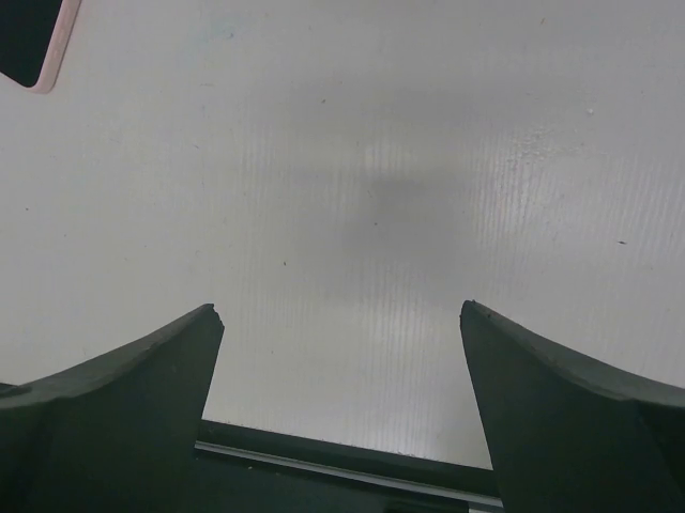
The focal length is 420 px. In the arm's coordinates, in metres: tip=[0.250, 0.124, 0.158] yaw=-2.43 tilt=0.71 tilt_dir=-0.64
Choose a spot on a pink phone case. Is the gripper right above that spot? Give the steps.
Pink phone case: pixel (50, 70)
Where the gripper would land: (382, 247)
Error right in the picture ≈ -0.246 m
Error up in the picture ≈ 0.128 m
Picture right, in the arm's axes = (cos(yaw), sin(yaw)) = (cos(-2.43), sin(-2.43)) = (-0.757, -0.653)
Picture up, in the arm's axes = (-sin(yaw), cos(yaw)) = (0.653, -0.757)
Move = error right × picture right + error up × picture up = -0.246 × (-0.757, -0.653) + 0.128 × (0.653, -0.757) = (0.270, 0.064) m
New position = tip + move = (0.250, 0.124) + (0.270, 0.064) = (0.520, 0.188) m
Length of the move = √(0.270² + 0.064²) = 0.277 m
Lined up (within 0.02 m)? 0.277 ≥ 0.02, so no
